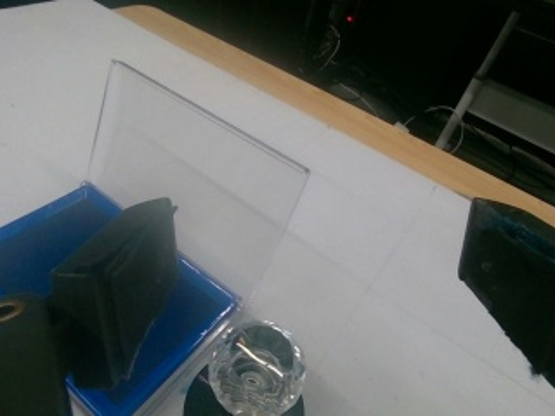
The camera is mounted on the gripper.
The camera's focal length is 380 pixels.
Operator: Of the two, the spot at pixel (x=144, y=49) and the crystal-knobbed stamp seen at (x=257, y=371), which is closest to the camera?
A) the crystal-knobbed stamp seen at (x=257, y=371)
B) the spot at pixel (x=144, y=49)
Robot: A
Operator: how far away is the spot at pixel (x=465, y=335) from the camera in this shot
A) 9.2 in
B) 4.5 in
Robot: A
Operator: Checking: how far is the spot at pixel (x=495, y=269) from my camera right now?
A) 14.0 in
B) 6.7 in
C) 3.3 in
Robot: C
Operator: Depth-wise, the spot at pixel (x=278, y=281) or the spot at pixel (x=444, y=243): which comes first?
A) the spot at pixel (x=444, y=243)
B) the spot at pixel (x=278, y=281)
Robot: B
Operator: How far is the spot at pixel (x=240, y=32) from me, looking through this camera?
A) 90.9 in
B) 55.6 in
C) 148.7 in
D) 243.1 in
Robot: B
